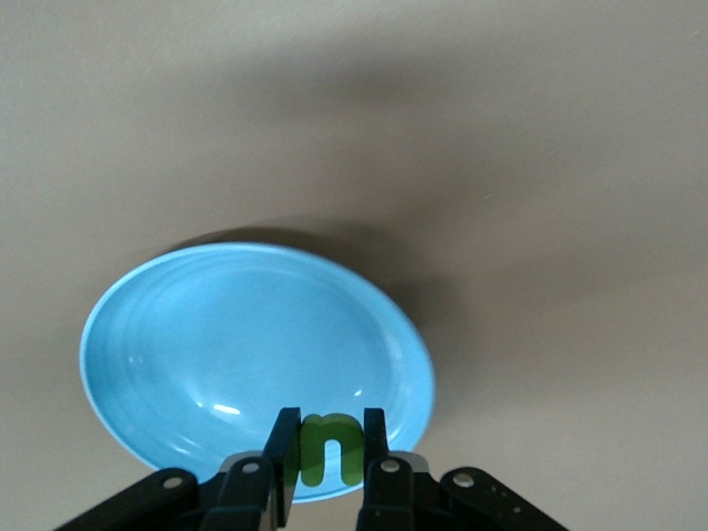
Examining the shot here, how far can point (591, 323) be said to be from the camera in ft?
0.824

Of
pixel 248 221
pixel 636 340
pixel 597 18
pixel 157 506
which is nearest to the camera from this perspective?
pixel 157 506

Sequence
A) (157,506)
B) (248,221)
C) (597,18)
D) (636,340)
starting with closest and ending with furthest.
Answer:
1. (157,506)
2. (597,18)
3. (248,221)
4. (636,340)

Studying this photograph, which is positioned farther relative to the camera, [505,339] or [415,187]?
[505,339]

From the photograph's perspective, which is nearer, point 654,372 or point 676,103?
point 676,103

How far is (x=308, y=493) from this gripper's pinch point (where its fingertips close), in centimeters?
15.0

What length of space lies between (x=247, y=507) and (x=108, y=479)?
299 millimetres

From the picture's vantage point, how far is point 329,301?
0.237 meters

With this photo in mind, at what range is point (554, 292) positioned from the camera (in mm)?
241

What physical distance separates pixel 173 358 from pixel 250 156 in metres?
0.134

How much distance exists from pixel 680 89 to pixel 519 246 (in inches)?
3.83

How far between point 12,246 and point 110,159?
80mm

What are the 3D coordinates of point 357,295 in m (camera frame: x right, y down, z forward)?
(0.000, 0.014, 0.229)

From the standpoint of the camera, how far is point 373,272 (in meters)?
0.236

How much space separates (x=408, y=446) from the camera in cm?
26.4

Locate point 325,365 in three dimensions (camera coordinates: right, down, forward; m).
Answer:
(-0.019, 0.058, 0.260)

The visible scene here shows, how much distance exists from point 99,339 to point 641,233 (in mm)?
295

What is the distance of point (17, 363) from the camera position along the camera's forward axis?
26.8cm

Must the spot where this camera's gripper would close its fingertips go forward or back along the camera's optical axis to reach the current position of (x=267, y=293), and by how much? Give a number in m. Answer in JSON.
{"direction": "forward", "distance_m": 0.072}

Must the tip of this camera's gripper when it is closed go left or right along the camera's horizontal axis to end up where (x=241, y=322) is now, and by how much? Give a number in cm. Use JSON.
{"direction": "left", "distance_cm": 5.6}

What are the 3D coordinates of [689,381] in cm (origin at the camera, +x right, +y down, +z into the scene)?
(21.2, 7.1, 27.2)

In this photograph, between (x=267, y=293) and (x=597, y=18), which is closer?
(x=597, y=18)

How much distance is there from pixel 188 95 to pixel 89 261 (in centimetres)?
11.0

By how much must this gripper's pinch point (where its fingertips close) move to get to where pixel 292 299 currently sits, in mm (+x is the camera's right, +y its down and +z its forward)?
(-26, -46, 73)

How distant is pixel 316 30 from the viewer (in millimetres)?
180

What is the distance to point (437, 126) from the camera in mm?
199

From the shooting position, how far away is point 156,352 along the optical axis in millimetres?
254
